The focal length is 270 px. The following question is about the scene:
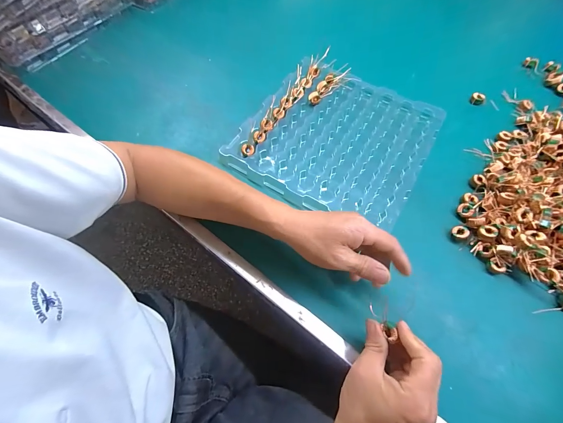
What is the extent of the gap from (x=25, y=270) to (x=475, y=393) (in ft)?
1.536

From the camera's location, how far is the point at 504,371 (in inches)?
12.34

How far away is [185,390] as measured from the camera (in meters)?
0.359

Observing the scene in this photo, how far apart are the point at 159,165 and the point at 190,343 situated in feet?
0.860

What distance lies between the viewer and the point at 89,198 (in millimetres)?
272

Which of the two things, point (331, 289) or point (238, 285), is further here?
point (238, 285)

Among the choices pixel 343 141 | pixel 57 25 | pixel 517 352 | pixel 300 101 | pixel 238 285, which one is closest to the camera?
pixel 517 352

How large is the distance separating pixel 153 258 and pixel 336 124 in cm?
93.8

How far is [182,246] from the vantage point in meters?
1.098

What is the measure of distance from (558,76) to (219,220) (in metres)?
0.682

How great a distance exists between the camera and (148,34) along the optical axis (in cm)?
59.4

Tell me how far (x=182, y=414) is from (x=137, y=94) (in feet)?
1.792

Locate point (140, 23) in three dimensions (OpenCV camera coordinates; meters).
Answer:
(-0.325, -0.432, 0.610)

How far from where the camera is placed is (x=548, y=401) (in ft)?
0.981

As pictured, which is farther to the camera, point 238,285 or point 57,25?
point 238,285

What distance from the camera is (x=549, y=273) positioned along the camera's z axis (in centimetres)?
33.0

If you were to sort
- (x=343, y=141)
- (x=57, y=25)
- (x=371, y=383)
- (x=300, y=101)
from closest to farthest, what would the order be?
(x=371, y=383)
(x=343, y=141)
(x=300, y=101)
(x=57, y=25)

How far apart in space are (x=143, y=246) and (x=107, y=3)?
0.819 meters

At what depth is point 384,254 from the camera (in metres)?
0.301

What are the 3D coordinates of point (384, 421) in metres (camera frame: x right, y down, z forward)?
(0.091, 0.186, 0.236)

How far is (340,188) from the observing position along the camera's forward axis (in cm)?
39.7

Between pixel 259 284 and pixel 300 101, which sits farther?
pixel 300 101

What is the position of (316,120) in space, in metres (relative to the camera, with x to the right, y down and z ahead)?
(0.063, -0.163, 0.475)
